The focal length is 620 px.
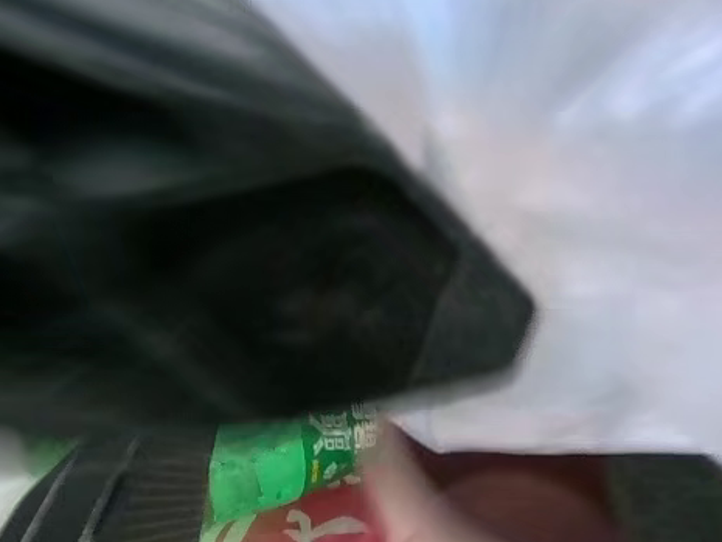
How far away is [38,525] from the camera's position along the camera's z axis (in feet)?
0.203

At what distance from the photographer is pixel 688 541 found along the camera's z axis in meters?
0.081

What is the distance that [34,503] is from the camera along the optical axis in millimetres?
64

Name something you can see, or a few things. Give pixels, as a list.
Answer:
- green bottle (266, 466)

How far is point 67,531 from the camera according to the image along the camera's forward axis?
0.202 ft

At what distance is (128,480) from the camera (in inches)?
2.75
